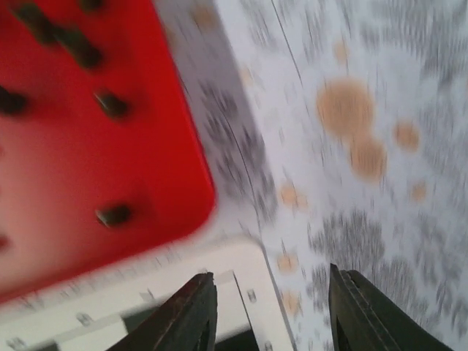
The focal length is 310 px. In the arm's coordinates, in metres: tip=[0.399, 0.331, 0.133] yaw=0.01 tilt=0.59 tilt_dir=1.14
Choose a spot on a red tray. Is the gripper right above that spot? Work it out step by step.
Red tray: at (66, 161)
Going straight down, the gripper lands at: (233, 242)
Offset right in the picture ≈ -0.102 m
Offset up in the picture ≈ 0.053 m
Picture right, in the arm's axes = (cos(yaw), sin(yaw)) = (cos(0.01), sin(0.01)) = (1.000, 0.010)
Picture up, in the arm's axes = (-sin(yaw), cos(yaw)) = (-0.010, 1.000)
Move = offset right × picture right + offset up × picture up = -0.102 × (1.000, 0.010) + 0.053 × (-0.010, 1.000) = (-0.103, 0.052) m
Target = tip + move = (0.399, 0.331) + (-0.103, 0.052) = (0.296, 0.383) m
Length of the move = √((-0.103)² + 0.052²) = 0.115 m
Lined up (within 0.02 m)? 0.115 ≥ 0.02, so no
